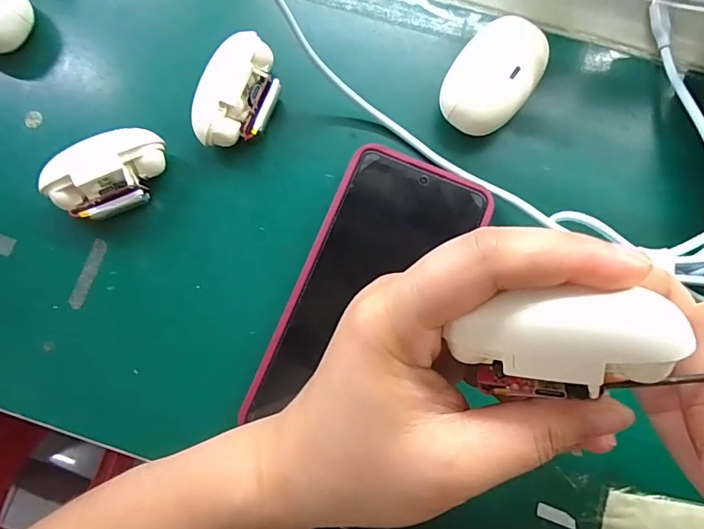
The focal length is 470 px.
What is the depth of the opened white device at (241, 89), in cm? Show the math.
Opposite edges: (256, 33), (204, 145)
Actual size: about 6.9 cm
Size in the image = sqrt((256 - 204)^2 + (145 - 33)^2) = 123 px
Depth = focal length * actual size / size in the image = 470 * 6.9 / 123 = 26.4 cm
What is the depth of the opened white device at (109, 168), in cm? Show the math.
Opposite edges: (39, 191), (165, 143)
Actual size: about 7.3 cm
Size in the image = sqrt((165 - 39)^2 + (191 - 143)^2) = 135 px
Depth = focal length * actual size / size in the image = 470 * 7.3 / 135 = 25.4 cm
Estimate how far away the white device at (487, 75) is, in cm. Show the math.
Opposite edges: (533, 23), (454, 127)
Actual size: about 7.3 cm
Size in the image = sqrt((533 - 454)^2 + (127 - 23)^2) = 131 px
Depth = focal length * actual size / size in the image = 470 * 7.3 / 131 = 26.2 cm
